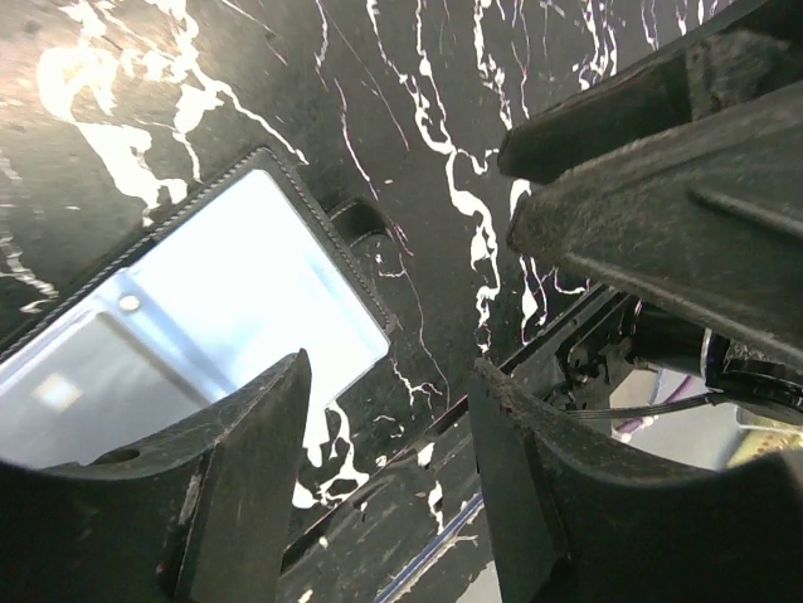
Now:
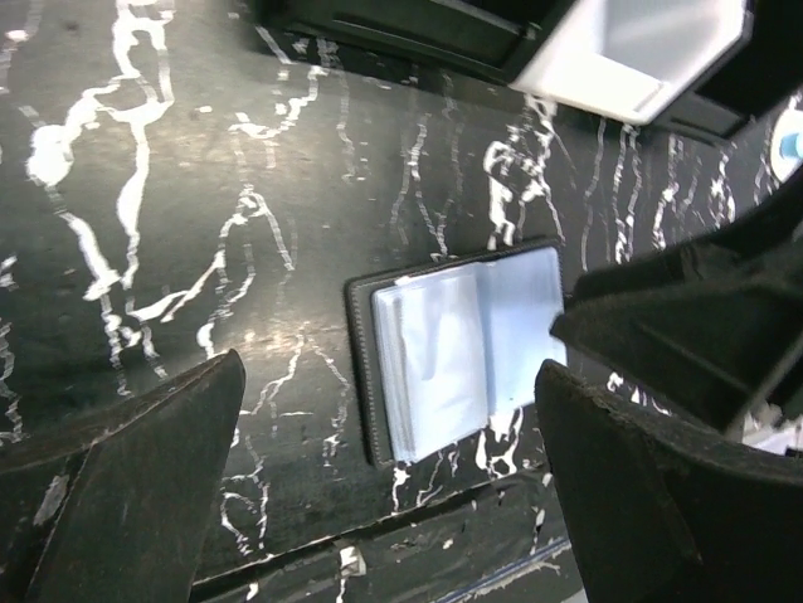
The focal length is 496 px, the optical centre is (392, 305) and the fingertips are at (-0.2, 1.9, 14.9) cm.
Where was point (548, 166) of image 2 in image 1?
[205, 50]
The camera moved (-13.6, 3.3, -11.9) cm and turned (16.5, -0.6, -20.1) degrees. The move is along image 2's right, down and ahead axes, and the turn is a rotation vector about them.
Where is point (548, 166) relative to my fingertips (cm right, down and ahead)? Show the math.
Match in image 1: (205, 50)
Lens distortion: small
Without the rotation = (205, 50) rotated by (-16.5, 0.6, 20.1) degrees = (295, 169)
Shift in x = 295 − 548 = -253 px
Pixels from centre = 295 − 392 = -97 px
Depth = (focal length × move right − pixels from centre × move ahead) ÷ shift = (496 × (-13.6) − (-97) × (-11.9)) ÷ (-253) = (-6745.6 − 1154.3) ÷ (-253) = -7899.9 ÷ (-253) = 31.2 cm
Right of the camera = (x − centre x) × depth ÷ focal length = (548 − 392) × 31.2 ÷ 496 = 9.8 cm
Down from the camera = (y − centre y) × depth ÷ focal length = (166 − 305) × 31.2 ÷ 496 = -8.7 cm
From the fingertips = (right, down, depth) − fingertips = (9.8, -8.7, 31.2) − (-0.2, 1.9, 14.9) = (10.0, -10.6, 16.3) cm
Would closing now pinch that exact spot? no
